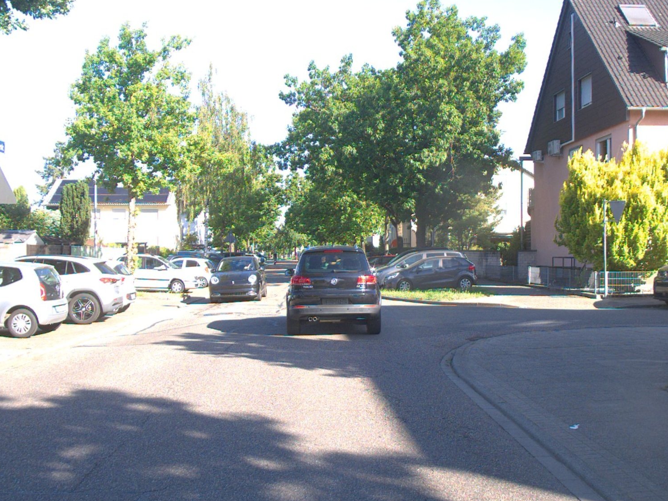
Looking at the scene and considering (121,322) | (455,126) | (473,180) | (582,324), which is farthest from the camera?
(473,180)

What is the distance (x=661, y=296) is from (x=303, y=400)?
629 inches

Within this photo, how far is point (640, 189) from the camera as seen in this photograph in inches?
908

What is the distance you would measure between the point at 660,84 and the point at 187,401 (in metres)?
26.6

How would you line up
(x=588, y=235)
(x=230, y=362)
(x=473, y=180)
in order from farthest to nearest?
(x=473, y=180) → (x=588, y=235) → (x=230, y=362)

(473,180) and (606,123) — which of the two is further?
(473,180)

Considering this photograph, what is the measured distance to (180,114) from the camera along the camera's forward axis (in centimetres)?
2901

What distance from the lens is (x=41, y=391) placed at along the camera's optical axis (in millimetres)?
8601

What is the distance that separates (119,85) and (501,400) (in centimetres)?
2480

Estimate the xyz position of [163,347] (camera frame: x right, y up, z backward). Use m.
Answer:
(-2.92, -1.58, -12.40)

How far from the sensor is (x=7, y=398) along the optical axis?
8.17 metres

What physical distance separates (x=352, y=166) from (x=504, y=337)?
25111 millimetres

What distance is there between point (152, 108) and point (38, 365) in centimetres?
1838

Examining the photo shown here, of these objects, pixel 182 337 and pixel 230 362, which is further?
pixel 182 337

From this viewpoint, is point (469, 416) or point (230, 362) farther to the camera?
point (230, 362)

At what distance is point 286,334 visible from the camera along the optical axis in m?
13.9

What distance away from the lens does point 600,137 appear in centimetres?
3080

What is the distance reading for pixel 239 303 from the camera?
2380cm

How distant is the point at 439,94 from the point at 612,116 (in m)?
7.09

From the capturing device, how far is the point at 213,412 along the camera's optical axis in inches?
281

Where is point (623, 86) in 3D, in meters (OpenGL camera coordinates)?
(11.41, 6.15, -28.42)

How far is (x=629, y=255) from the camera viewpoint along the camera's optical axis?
23.2 metres

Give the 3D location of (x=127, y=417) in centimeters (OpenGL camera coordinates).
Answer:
(-199, -153, -698)
